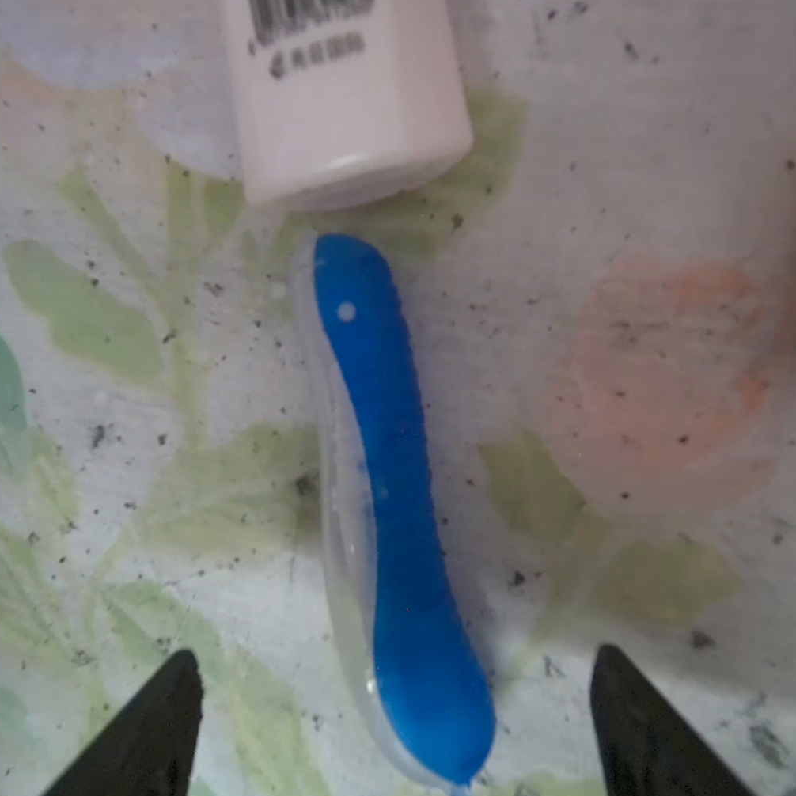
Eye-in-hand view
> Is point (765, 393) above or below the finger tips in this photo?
In the photo, point (765, 393) is above the finger tips.
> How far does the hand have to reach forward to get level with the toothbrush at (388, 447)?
I'd say 19 mm.
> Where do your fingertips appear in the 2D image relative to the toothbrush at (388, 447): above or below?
The fingertips appear below the toothbrush at (388, 447) in the 2D image.
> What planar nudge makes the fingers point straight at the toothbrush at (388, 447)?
Approximately 1 mm left and 31 mm up.
